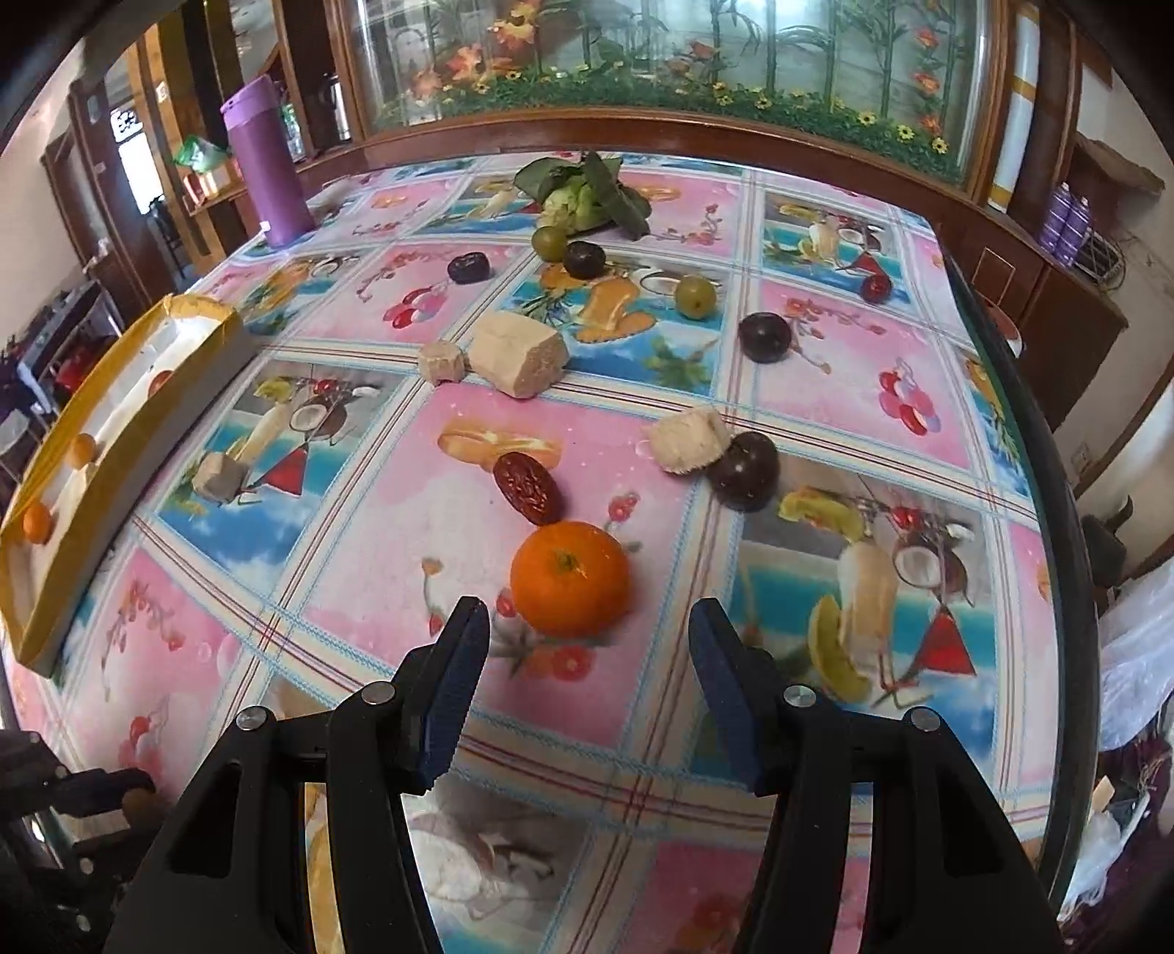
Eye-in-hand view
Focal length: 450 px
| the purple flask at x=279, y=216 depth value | 0.360 meters |
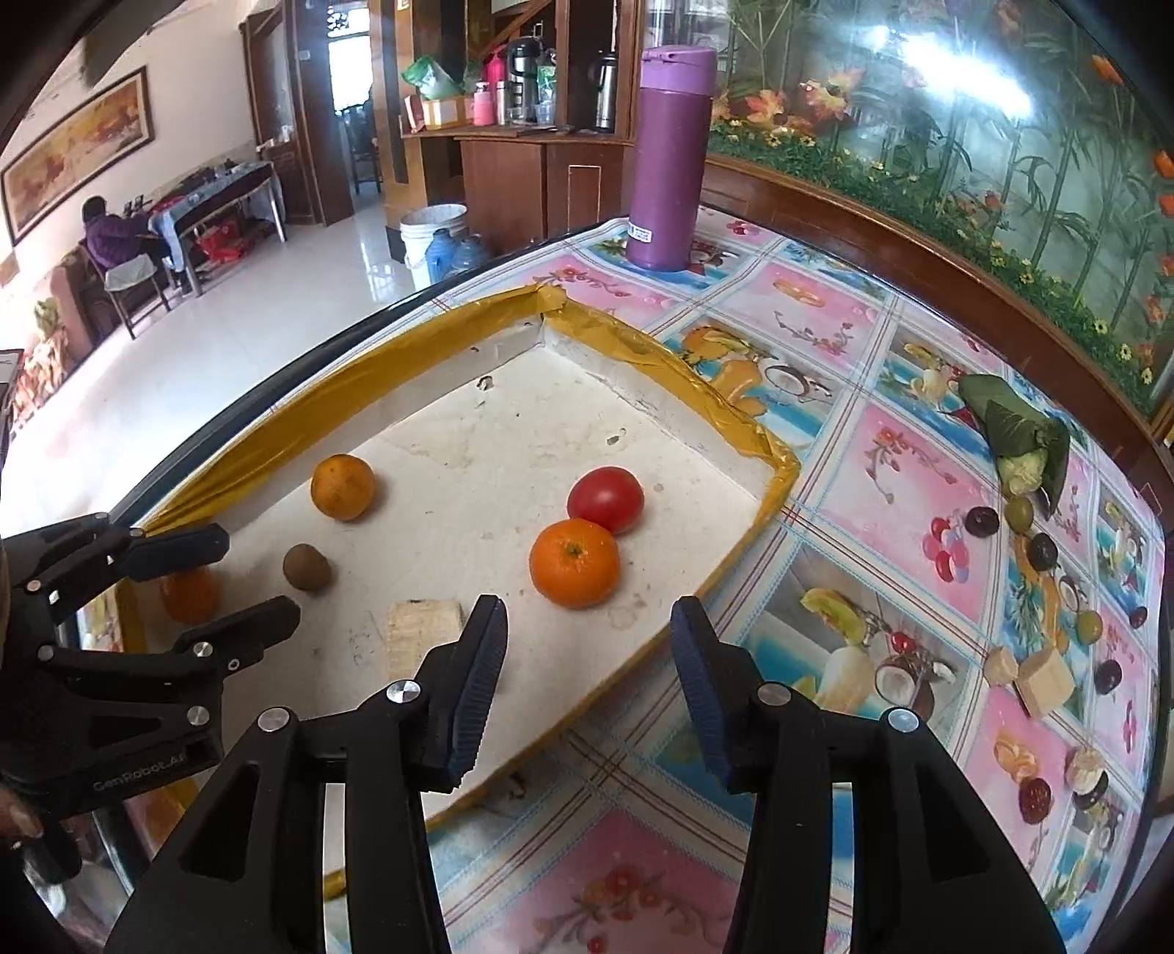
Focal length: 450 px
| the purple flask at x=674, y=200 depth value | 0.328 meters |
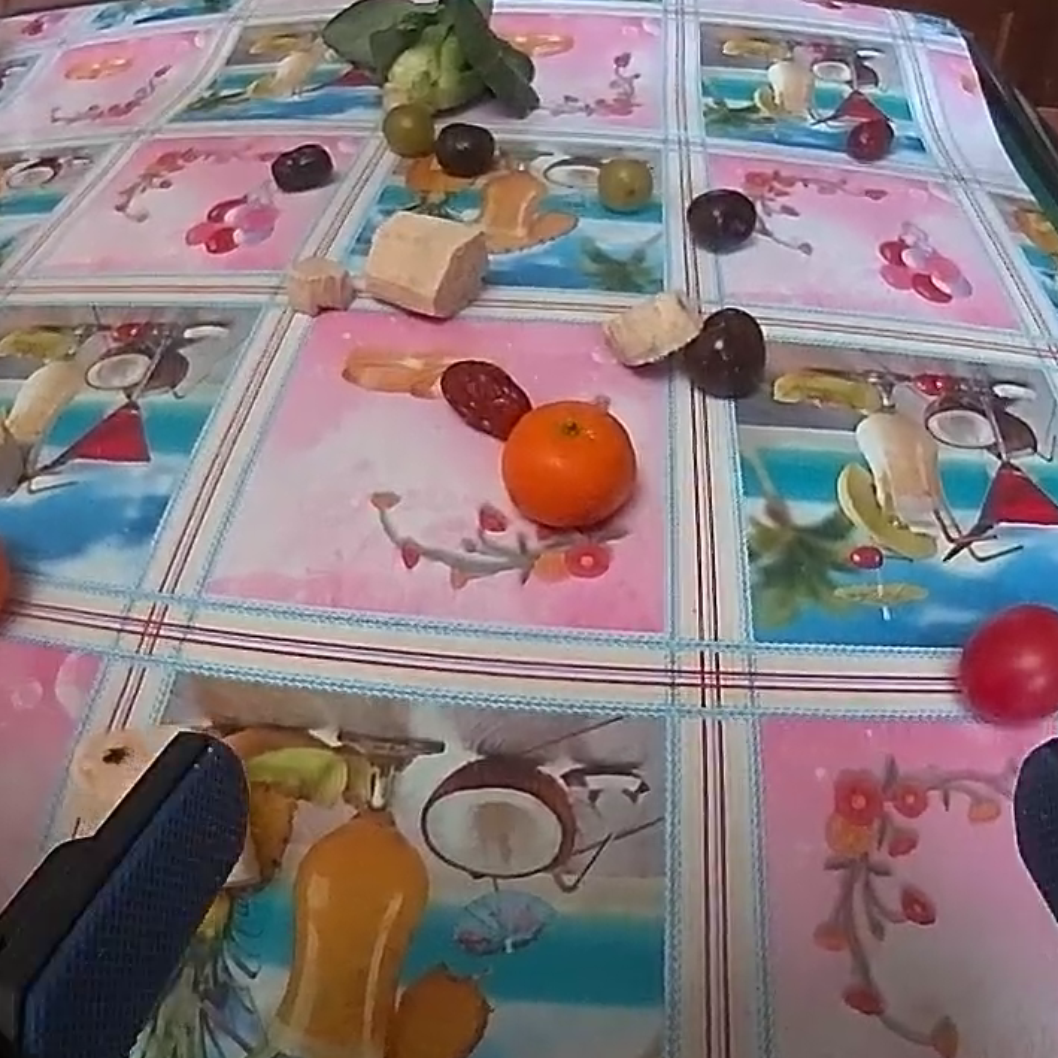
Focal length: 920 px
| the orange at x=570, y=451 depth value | 0.238 meters |
